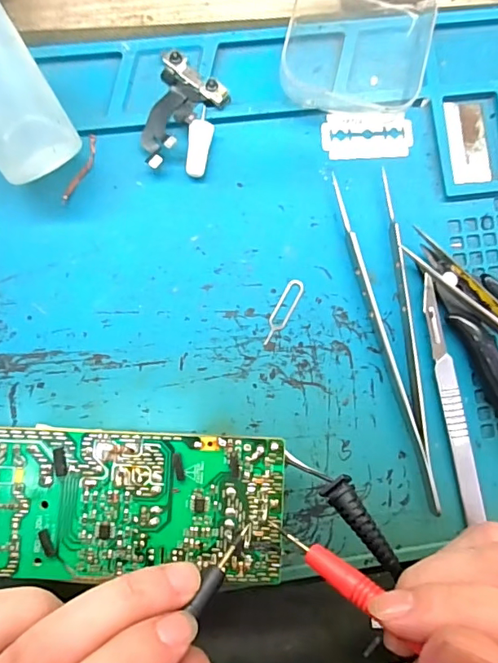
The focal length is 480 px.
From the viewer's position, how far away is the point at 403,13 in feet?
0.768

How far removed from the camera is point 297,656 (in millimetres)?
202

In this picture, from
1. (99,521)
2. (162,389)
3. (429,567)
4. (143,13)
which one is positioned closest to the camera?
(429,567)

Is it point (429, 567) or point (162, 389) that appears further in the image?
point (162, 389)

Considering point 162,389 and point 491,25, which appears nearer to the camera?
point 162,389

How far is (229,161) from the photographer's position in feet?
0.740

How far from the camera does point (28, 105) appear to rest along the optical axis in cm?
19.3

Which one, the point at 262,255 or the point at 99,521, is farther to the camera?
the point at 262,255

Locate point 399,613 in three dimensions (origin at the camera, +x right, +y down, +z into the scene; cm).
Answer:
(4.5, 8.5, 13.9)

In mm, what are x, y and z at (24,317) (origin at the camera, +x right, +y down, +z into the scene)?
(-98, -6, 211)

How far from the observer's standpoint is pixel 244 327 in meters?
0.217

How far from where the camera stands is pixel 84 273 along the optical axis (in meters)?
0.216

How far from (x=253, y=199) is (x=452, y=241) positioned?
9.5 cm

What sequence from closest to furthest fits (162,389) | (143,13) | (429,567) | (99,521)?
1. (429,567)
2. (99,521)
3. (162,389)
4. (143,13)

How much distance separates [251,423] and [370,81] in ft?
0.549

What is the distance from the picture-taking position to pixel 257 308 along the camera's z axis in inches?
8.59

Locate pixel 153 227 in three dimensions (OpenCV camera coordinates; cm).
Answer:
(-4.3, -4.6, 22.0)

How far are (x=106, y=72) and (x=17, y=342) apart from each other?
129 mm

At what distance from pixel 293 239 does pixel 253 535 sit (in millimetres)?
130

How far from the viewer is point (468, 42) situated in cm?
23.7

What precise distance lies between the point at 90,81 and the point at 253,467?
18.6 cm

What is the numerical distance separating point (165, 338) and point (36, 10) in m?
0.166

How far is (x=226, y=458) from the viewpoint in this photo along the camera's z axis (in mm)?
187
